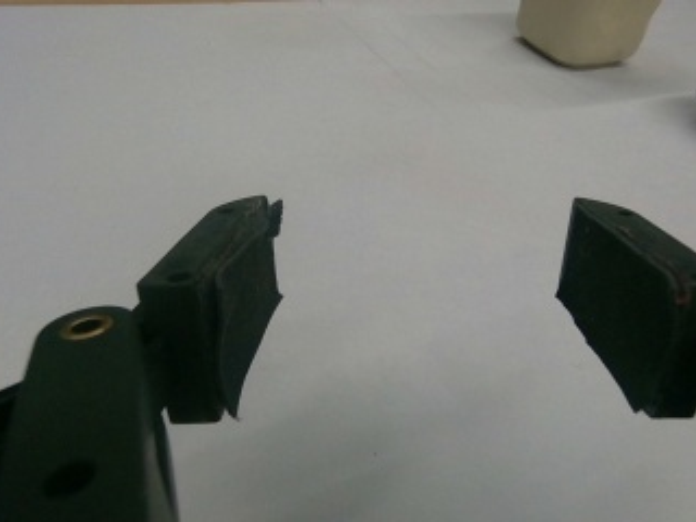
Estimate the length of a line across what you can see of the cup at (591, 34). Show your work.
True size ≈ 9.1 cm
Edges: (518, 34), (642, 34)
Size in the image = 642 - 518 = 124 px
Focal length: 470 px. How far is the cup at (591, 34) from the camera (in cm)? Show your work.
Depth = focal length * true size / size in the image = 470 * 9.1 / 124 = 34.5 cm
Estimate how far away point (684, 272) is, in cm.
7.7
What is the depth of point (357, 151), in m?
0.24
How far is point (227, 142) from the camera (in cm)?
23.5
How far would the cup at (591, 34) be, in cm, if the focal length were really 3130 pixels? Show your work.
Depth = focal length * true size / size in the image = 3130 * 9.1 / 124 = 229.7 cm
